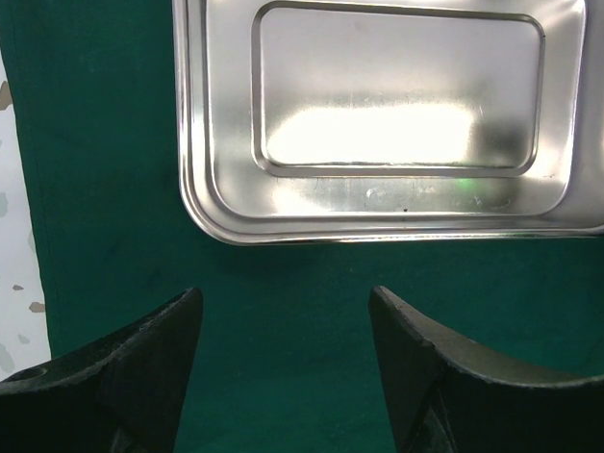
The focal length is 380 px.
How far do you reckon the cloth at (x=109, y=188) is from the point at (x=308, y=366)? A rough figure will do. Answer in a sentence. A string stretched from the cloth at (x=109, y=188) to the point at (x=308, y=366) would measure 0.16 metres.
How far do you reckon the point at (x=157, y=53) is from the point at (x=190, y=314)? A rough figure will do. Answer in a sentence. A string stretched from the point at (x=157, y=53) to the point at (x=190, y=314) would measure 0.15 metres.
How far do you reckon the point at (x=431, y=86) is from the point at (x=458, y=39)? A rough figure will do. Answer in a sentence. A string stretched from the point at (x=431, y=86) to the point at (x=458, y=39) would measure 0.03 metres.
How far do you reckon the point at (x=104, y=180) is from the point at (x=118, y=140)? A rough figure will do. Answer in a sentence. A string stretched from the point at (x=104, y=180) to the point at (x=118, y=140) would measure 0.02 metres.
What's the camera depth reading for the cloth at (x=109, y=188)? A rough figure will do. Answer in a sentence. The cloth at (x=109, y=188) appears at a camera distance of 0.21 metres.
Checking: how far is the point at (x=308, y=366) from my camera right now? A rough figure will do. Answer in a sentence. Along the camera's viewing axis, the point at (x=308, y=366) is 0.23 metres out.
Give me the range from the camera to the point at (x=118, y=140). A rough figure will do. Answer in a sentence. The depth of the point at (x=118, y=140) is 0.20 metres.
